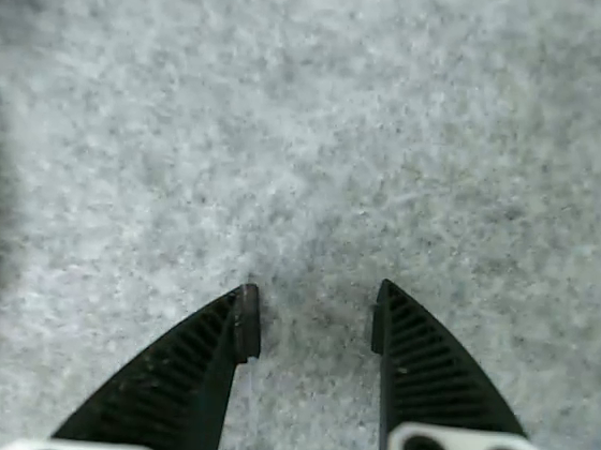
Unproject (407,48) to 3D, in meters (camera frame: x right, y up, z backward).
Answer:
(0.028, 0.047, -0.131)

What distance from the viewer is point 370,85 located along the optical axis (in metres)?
0.132

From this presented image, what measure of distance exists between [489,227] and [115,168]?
0.107 metres

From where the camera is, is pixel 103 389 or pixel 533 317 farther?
pixel 533 317

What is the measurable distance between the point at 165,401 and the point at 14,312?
0.081m

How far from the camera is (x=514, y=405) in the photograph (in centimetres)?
15.6

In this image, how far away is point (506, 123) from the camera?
136mm

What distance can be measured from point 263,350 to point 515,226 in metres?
0.082

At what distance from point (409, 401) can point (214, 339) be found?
0.045 meters

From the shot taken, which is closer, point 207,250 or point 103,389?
point 103,389

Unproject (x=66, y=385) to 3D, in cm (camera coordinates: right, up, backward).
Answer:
(-7.2, -4.9, -14.8)

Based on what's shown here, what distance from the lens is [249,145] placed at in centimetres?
13.5

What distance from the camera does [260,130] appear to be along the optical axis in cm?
13.4

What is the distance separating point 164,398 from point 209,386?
0.035 ft

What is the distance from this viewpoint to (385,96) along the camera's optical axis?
0.133 metres

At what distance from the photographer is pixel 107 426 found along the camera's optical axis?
80 mm

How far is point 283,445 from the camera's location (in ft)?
0.514

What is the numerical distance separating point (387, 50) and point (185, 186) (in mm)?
66

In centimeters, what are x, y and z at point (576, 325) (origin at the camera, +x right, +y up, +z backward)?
(8.2, -3.0, -15.1)

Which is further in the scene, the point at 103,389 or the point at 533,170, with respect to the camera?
the point at 533,170

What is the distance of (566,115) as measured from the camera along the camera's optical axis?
0.136m
